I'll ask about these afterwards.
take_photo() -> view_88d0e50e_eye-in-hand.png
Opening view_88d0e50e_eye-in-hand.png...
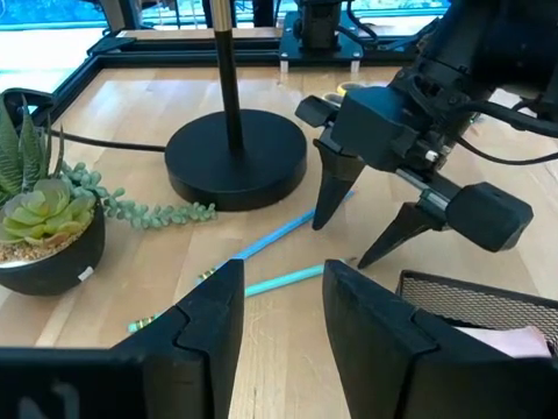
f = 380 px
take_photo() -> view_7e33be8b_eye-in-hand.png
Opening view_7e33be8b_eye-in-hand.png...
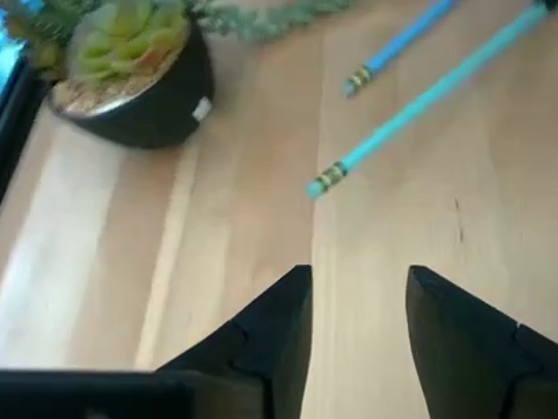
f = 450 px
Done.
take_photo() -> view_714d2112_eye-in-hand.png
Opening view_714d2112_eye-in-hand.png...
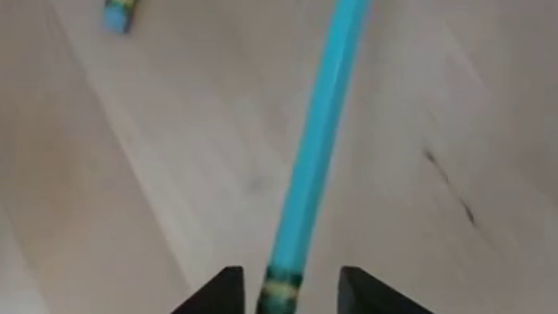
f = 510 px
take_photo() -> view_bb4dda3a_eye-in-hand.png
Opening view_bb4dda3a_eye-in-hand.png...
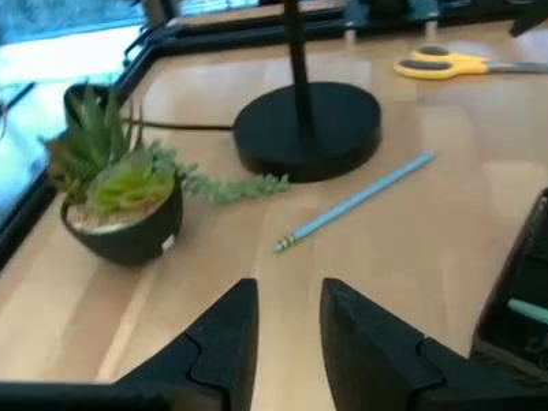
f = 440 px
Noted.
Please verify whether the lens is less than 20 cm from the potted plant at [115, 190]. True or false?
False.
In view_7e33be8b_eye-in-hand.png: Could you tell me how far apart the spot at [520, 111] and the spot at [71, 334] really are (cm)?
Roughly 27.7 cm in a straight line.
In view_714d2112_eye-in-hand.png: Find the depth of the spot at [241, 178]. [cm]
That's 14.0 cm.
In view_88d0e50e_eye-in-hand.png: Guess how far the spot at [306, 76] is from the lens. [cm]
Close to 57.3 cm.
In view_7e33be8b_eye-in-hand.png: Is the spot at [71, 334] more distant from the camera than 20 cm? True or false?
True.
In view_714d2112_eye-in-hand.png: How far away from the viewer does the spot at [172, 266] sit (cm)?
Approximately 14.3 cm.
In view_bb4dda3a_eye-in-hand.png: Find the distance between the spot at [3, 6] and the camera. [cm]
Roughly 327.2 cm.
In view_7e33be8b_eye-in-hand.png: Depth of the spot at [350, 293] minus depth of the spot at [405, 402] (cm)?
3.0 cm behind.
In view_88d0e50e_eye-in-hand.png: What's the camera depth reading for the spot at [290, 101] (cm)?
I'd estimate 52.0 cm.
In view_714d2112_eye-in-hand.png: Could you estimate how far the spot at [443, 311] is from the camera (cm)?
Close to 12.4 cm.
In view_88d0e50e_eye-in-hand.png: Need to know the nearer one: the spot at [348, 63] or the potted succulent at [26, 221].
The potted succulent at [26, 221], I think.
